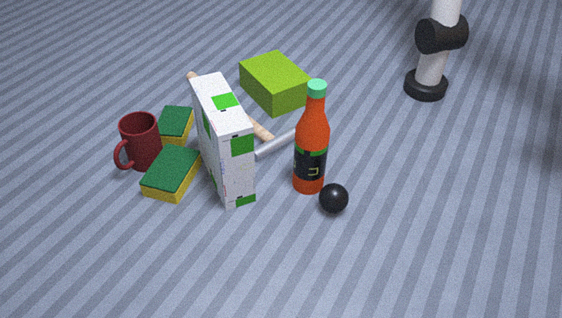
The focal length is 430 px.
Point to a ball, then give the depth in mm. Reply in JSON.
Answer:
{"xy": [333, 198], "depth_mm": 747}

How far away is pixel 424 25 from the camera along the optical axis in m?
0.928

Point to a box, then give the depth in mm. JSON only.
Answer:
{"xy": [274, 83], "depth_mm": 946}

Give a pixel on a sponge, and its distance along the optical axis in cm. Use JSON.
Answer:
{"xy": [171, 173], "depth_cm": 79.3}

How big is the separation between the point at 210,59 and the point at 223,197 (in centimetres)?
49.6

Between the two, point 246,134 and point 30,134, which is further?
point 30,134

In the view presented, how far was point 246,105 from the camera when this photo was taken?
39.41 inches

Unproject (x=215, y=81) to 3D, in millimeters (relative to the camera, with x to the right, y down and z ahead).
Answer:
(-114, -134, 751)

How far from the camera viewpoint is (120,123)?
806 millimetres

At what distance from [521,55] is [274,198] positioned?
2.746 ft

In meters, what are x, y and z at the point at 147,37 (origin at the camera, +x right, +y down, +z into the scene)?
(-0.371, -0.338, 1.205)

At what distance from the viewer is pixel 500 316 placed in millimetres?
653

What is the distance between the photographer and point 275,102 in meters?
0.938

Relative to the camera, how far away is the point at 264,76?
963 millimetres

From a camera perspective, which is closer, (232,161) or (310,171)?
(232,161)

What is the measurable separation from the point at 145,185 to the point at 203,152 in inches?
5.09

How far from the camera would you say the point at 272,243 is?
2.416 feet

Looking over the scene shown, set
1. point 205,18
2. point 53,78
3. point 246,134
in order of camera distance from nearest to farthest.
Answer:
point 246,134 → point 53,78 → point 205,18

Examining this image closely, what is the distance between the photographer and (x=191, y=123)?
936mm

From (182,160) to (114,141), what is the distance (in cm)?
19.0
